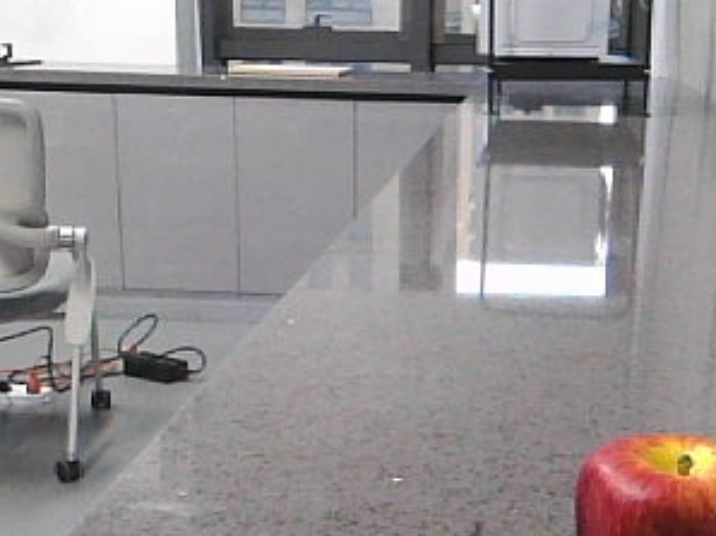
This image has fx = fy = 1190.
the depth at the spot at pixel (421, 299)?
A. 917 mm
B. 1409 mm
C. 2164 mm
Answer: A
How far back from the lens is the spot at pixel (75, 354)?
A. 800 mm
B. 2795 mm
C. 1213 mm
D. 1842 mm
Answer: B
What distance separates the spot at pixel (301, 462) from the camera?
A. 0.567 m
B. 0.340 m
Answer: A
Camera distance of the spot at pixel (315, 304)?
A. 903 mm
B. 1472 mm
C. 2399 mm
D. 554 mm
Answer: A
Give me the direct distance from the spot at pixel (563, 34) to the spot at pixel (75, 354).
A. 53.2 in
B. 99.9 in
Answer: A
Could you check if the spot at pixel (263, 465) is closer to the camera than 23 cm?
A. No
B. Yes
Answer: A
